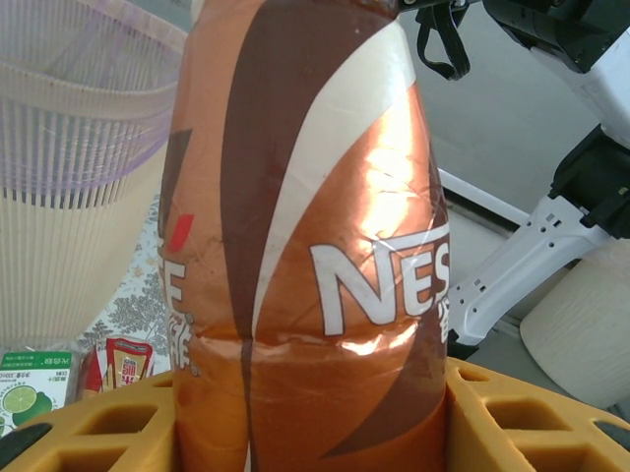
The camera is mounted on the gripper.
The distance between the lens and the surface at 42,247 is 0.301 m.
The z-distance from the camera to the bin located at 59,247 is 0.310 m.
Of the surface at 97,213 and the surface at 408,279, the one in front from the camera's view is the surface at 408,279.
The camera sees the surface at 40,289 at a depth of 0.331 m.
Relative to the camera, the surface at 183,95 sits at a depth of 0.066 m.
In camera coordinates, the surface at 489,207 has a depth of 0.793 m.
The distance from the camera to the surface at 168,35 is 0.381 m.
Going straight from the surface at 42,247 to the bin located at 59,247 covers 0.012 m.
